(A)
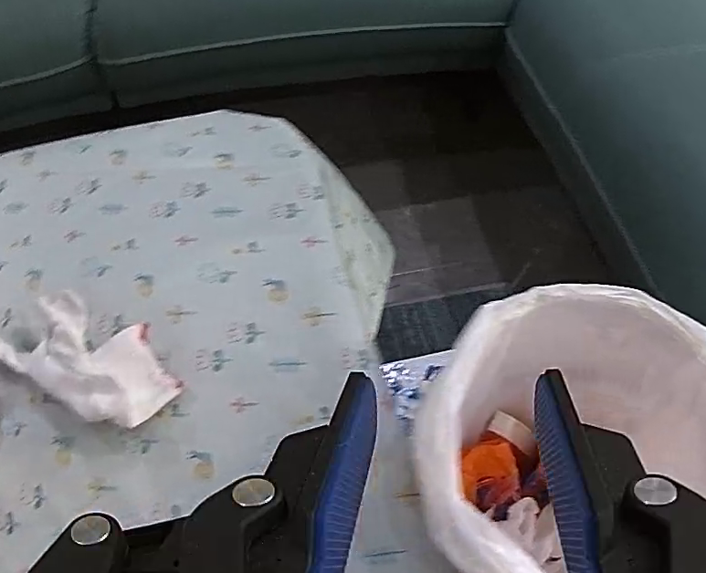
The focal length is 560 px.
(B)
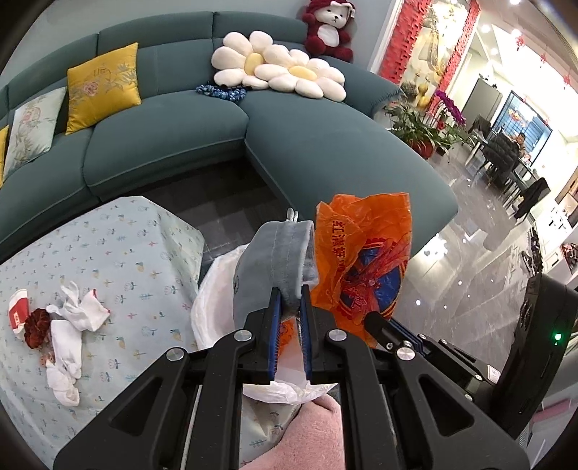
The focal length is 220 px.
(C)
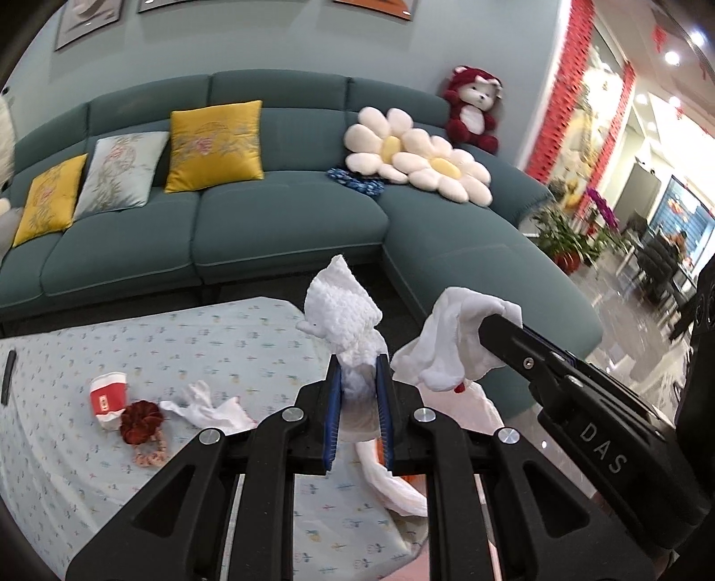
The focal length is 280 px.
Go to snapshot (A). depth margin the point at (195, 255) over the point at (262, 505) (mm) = 326
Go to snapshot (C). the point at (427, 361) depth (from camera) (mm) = 152
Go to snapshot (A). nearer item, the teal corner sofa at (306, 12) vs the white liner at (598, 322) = white liner
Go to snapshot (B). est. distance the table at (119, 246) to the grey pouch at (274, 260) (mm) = 358
